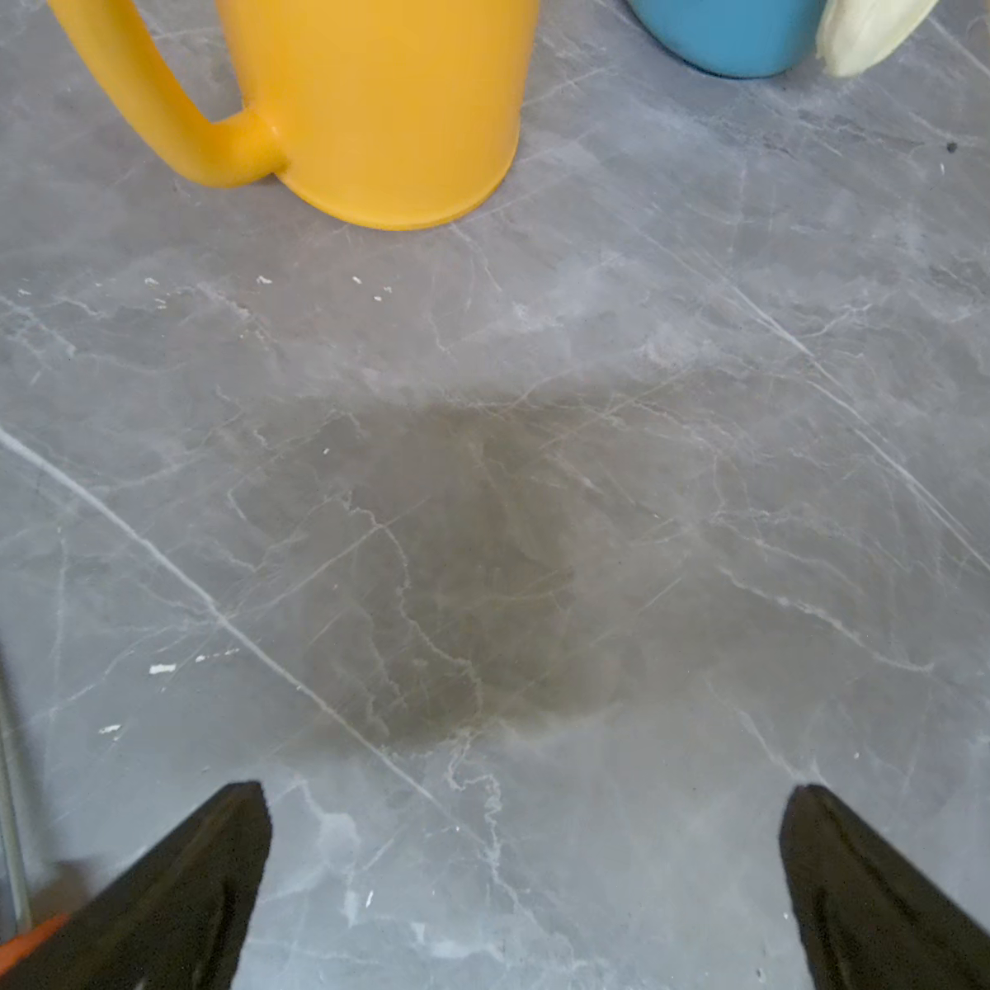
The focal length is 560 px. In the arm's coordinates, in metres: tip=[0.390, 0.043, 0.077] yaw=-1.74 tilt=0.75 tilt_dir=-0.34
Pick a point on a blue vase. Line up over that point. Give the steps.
Blue vase: at (742, 39)
Spot straight below the gripper: (471, 753)
Offset right in the image: about 0.100 m
Offset up in the image: about 0.246 m
Image right, in the arm's axes = (cos(yaw), sin(yaw)) = (cos(-1.74), sin(-1.74)) = (-0.168, -0.986)
Image up, in the arm's axes = (-sin(yaw), cos(yaw)) = (0.986, -0.168)
Move = offset right * image right + offset up * image up = 0.100 * (-0.168, -0.986) + 0.246 * (0.986, -0.168) = (0.226, -0.140) m
New position = tip + move = (0.390, 0.043) + (0.226, -0.140) = (0.616, -0.097) m
Distance to move = sqrt(0.226^2 + (-0.140)^2) = 0.266 m
Lined up before the move (within 0.02 m)? 0.266 >= 0.02, so no
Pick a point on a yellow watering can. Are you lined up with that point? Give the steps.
Yellow watering can: at (385, 87)
Spot straight below the gripper: (471, 753)
Offset right in the image: about -0.031 m
Offset up in the image: about 0.160 m
Image right, in the arm's axes = (cos(yaw), sin(yaw)) = (cos(-1.74), sin(-1.74)) = (-0.168, -0.986)
Image up, in the arm's axes = (-sin(yaw), cos(yaw)) = (0.986, -0.168)
Move = offset right * image right + offset up * image up = -0.031 * (-0.168, -0.986) + 0.160 * (0.986, -0.168) = (0.163, 0.004) m
New position = tip + move = (0.390, 0.043) + (0.163, 0.004) = (0.553, 0.047) m
Distance to move = sqrt(0.163^2 + 0.004^2) = 0.163 m
Lined up (within 0.02 m)? 0.163 >= 0.02, so no
